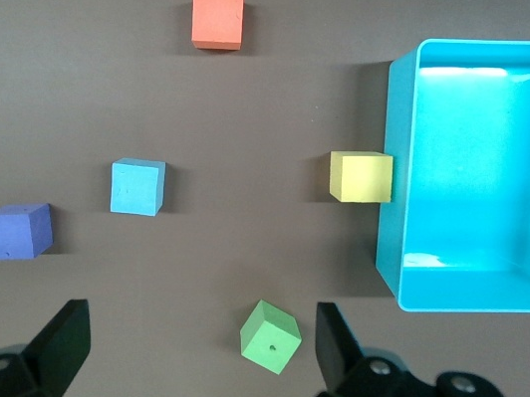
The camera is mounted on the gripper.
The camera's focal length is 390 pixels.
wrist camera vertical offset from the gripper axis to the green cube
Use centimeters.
down 20.3 cm
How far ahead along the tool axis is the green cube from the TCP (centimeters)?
33.0 cm
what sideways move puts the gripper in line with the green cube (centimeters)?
right 6.5 cm
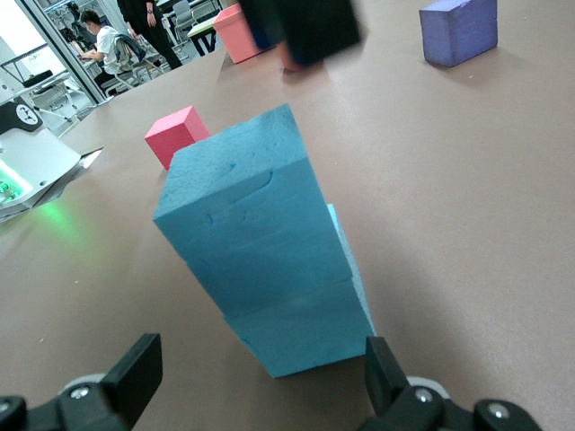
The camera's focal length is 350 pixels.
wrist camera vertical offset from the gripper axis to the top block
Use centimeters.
up 6.9 cm
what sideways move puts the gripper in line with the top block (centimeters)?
left 0.6 cm
